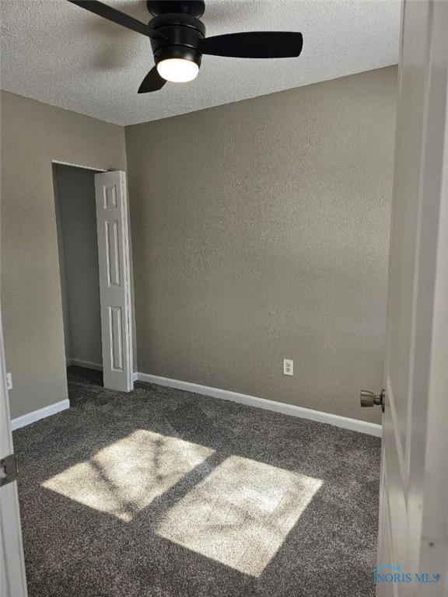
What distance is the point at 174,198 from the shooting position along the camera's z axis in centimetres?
370

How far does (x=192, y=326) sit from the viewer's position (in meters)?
3.76

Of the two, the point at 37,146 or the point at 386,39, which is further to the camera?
the point at 37,146

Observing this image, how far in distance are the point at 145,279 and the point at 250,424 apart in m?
1.73

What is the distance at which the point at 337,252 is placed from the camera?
296 cm

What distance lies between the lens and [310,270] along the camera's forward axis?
3088mm

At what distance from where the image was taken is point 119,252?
378 cm

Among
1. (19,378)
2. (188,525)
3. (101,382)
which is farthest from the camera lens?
(101,382)

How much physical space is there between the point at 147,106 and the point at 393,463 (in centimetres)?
327

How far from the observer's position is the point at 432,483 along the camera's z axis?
453 mm

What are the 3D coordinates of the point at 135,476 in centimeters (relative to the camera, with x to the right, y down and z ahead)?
(-53, 107, 248)

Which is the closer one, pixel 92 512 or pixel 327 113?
pixel 92 512

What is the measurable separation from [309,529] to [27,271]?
2.65 meters

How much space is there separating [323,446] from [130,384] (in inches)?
75.3

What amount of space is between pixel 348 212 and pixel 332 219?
119mm

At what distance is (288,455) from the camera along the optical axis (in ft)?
8.82

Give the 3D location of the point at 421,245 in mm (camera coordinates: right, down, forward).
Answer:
(263, -71, 552)

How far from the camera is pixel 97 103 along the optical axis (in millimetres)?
3275

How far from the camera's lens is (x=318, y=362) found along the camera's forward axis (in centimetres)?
314

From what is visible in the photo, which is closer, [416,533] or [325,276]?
[416,533]

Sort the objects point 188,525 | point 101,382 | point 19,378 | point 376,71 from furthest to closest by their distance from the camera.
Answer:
point 101,382 > point 19,378 > point 376,71 > point 188,525

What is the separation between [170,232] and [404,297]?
10.5 ft

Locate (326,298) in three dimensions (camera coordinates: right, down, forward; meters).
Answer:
(0.75, 0.00, 3.04)
